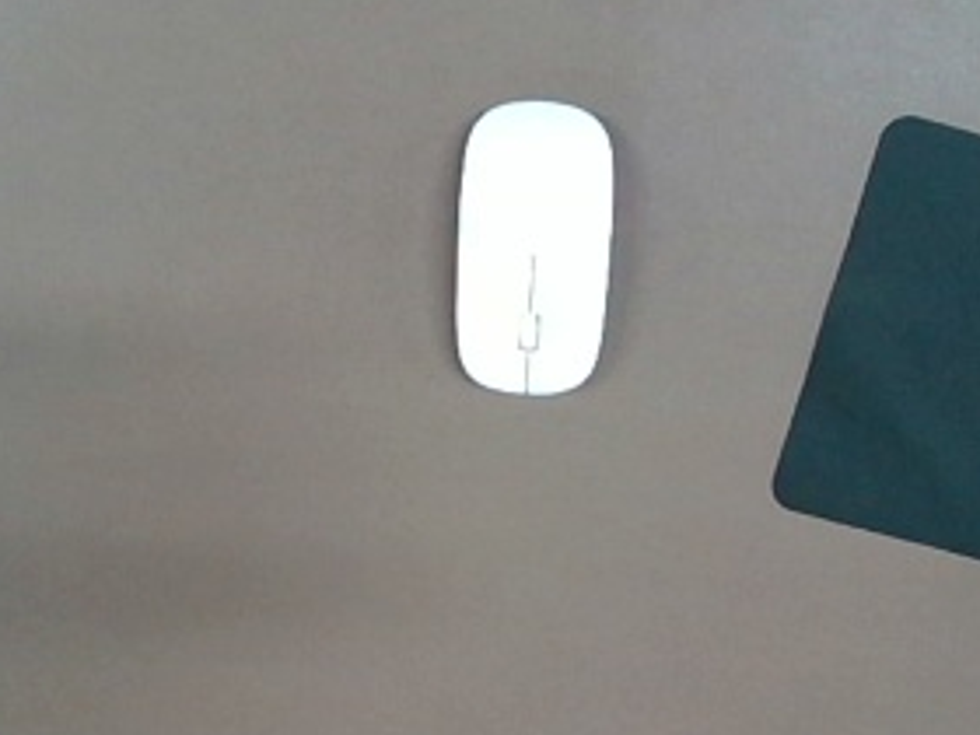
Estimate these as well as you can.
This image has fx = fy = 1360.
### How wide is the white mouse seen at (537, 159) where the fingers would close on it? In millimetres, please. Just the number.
58

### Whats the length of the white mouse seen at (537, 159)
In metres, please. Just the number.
0.112

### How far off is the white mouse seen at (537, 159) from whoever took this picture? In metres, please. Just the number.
0.517

